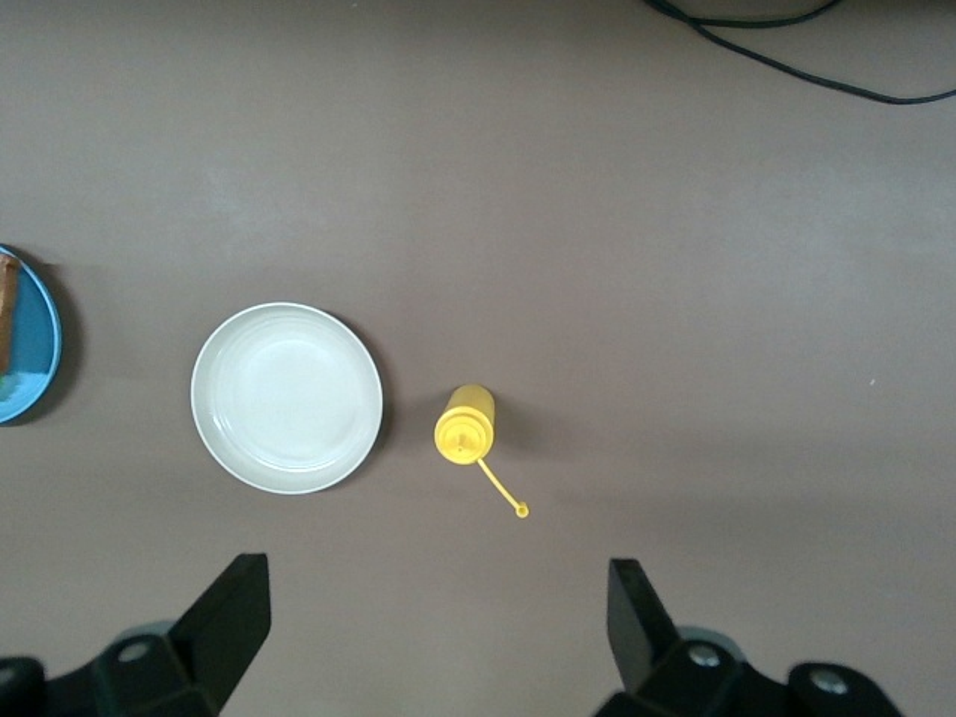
Which side should I shove the cream-white plate located at (287,384) from, left or right, so it slides out of the frame across the more distant side edge?
(1) left (2) right
Answer:
1
Turning the camera which way, left or right, would succeed in moving the cream-white plate located at (287,384) toward the centre of the frame?
(1) right (2) left
Answer:
2
